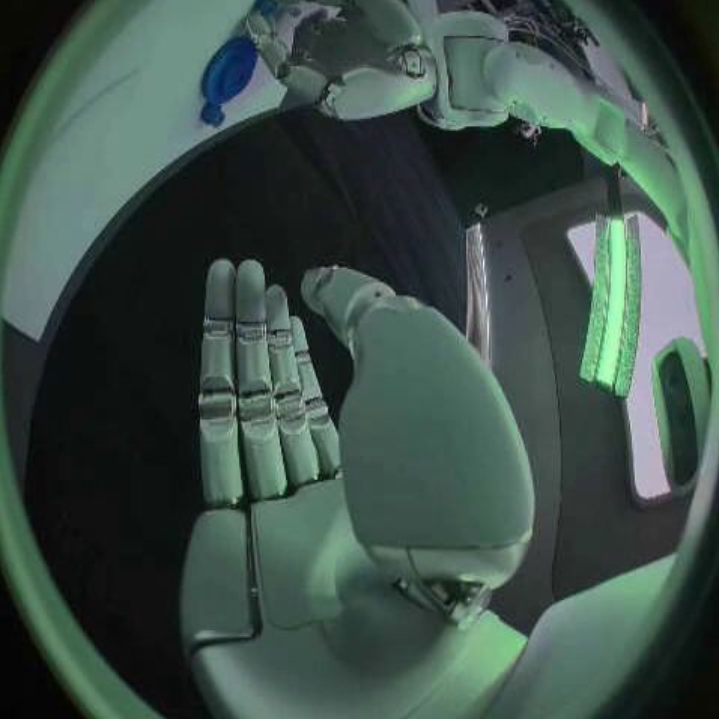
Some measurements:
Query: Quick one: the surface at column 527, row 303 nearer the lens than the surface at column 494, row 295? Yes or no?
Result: Yes.
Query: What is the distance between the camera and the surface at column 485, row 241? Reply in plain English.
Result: 2.27 metres.
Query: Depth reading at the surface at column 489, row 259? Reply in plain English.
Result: Roughly 2.15 metres from the viewpoint.
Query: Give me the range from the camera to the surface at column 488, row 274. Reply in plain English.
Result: Looks like 2.12 metres.
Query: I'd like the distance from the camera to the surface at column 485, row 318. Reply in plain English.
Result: It's 1.99 metres away.
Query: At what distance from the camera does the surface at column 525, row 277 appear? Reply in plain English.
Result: 1.71 metres, roughly.
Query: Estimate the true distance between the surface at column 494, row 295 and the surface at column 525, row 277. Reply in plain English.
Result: approx 0.41 metres
